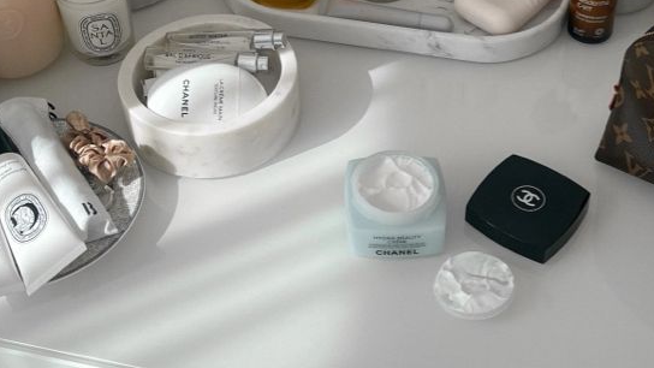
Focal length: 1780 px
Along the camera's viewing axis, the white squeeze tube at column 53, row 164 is 1.28 m out.
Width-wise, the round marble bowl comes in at 0.13 m.
